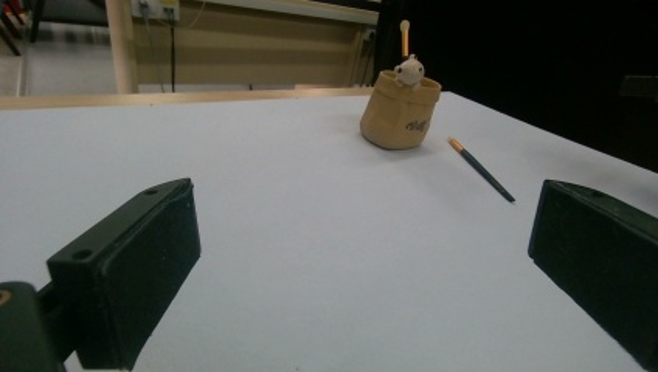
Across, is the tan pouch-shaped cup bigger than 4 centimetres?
Yes
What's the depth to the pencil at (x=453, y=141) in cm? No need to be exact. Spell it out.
Forty-five centimetres
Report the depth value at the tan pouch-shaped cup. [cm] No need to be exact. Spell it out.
Thirty-eight centimetres
